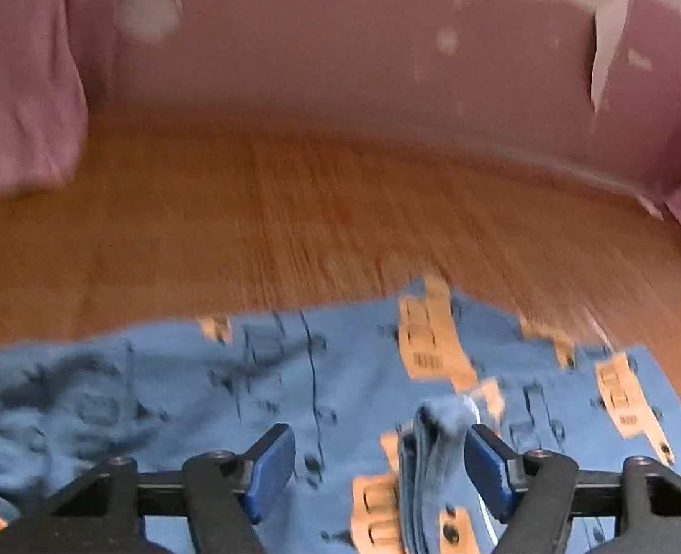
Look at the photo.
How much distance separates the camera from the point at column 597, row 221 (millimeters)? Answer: Around 561 millimeters.
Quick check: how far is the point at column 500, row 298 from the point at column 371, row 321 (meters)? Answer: Around 0.132 meters.
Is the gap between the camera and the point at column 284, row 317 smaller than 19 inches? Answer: Yes.
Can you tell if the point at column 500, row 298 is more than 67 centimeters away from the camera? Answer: No.
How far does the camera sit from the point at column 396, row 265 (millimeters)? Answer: Around 350 millimeters.
